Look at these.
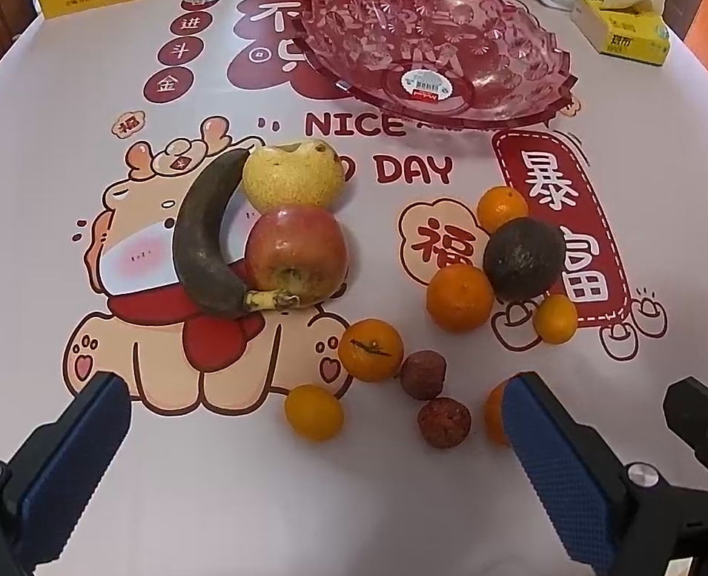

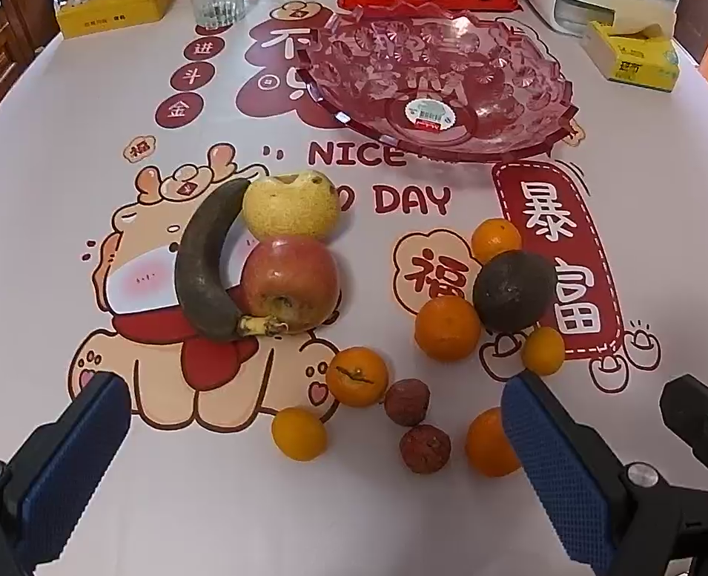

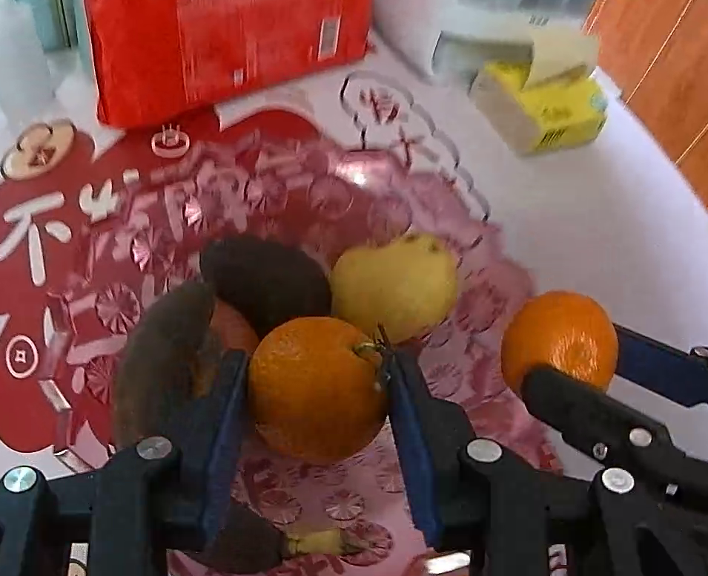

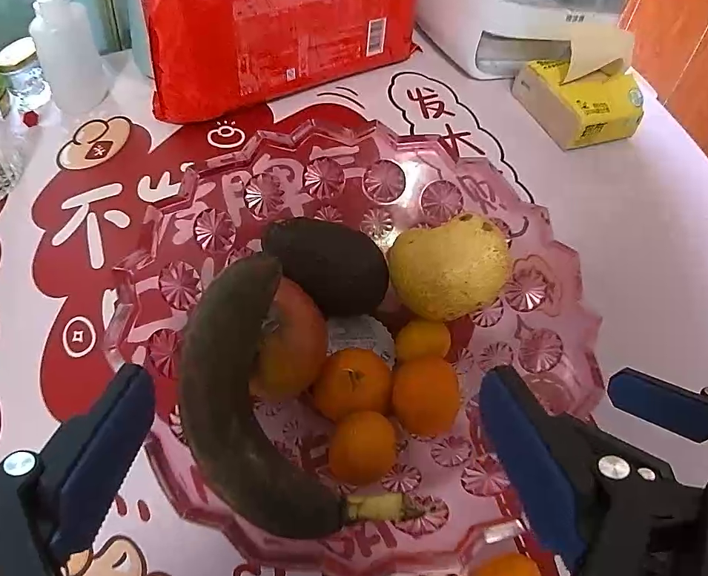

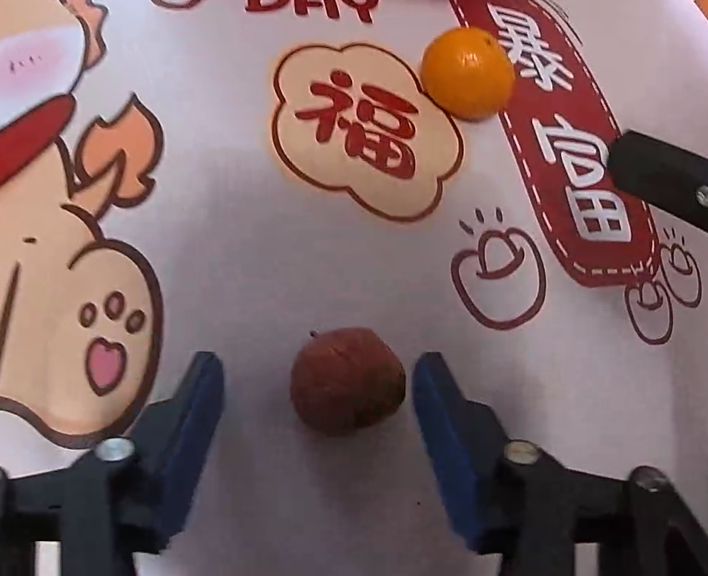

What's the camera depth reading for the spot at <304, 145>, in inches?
Roughly 6.4 inches
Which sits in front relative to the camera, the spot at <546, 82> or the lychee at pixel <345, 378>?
The lychee at pixel <345, 378>
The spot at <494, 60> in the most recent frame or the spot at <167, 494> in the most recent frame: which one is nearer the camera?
The spot at <167, 494> in the most recent frame
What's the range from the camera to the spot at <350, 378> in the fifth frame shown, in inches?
Roughly 4.5 inches
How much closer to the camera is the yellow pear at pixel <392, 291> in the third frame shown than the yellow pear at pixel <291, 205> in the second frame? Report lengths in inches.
3.0 inches
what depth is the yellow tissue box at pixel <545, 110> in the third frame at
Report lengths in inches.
Roughly 15.8 inches
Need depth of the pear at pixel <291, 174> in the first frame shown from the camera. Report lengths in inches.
Roughly 11.7 inches
